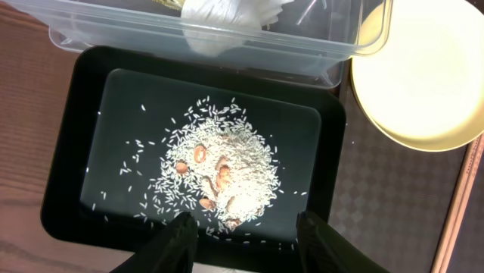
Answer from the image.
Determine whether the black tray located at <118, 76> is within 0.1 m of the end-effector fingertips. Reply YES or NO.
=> NO
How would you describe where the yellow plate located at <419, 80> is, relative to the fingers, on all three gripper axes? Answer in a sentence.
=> Relative to the jaws and in their own frame, the yellow plate is 0.21 m to the right, 0.00 m up and 0.22 m forward.
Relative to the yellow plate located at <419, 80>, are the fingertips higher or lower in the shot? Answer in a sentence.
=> In the shot, the fingertips appear lower than the yellow plate located at <419, 80>.
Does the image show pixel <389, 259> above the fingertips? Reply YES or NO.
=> NO.
